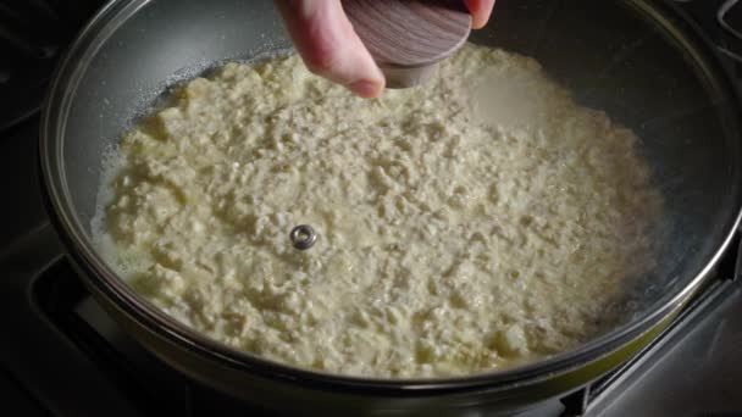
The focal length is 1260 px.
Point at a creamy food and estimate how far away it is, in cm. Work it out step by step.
Location: (387, 211)
Edges: (104, 206), (655, 221)
Size in the image = √((655 − 104)² + (221 − 206)²) = 551 px
Actual size ≈ 22.5 cm
Depth = focal length × actual size ÷ size in the image = 1260 × 22.5 ÷ 551 = 51.5 cm
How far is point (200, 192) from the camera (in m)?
0.523
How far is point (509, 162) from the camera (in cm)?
53.1
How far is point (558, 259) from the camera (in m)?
0.499
